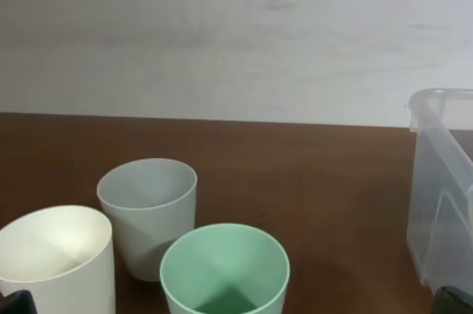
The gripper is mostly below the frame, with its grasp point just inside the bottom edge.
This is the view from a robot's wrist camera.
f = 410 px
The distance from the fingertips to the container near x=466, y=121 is 326 millimetres.
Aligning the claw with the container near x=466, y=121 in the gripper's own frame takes 194 millimetres to the right and 45 millimetres down.
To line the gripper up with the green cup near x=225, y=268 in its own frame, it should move 9 millimetres to the left and 117 millimetres down.
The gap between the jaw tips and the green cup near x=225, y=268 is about 195 millimetres.
